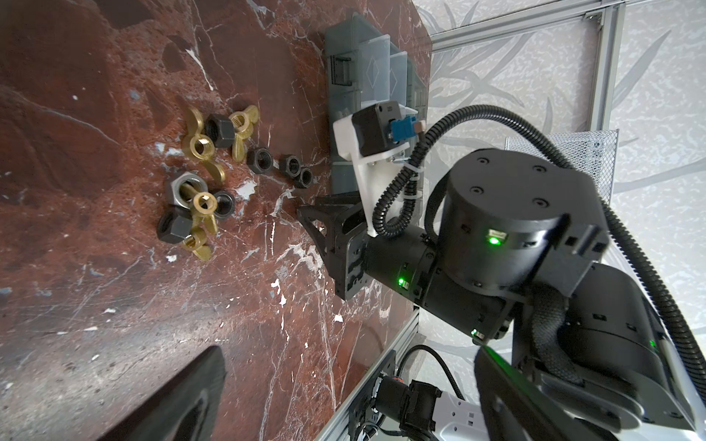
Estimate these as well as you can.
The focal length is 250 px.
Shift the hand to face the silver hex nut at (175, 190): how much over and up or down? 11.8 cm to the left and 2.9 cm up
How much further along its pointing direction must the tool tip go to reach the level of the silver hex nut at (175, 190)? approximately 9.5 cm
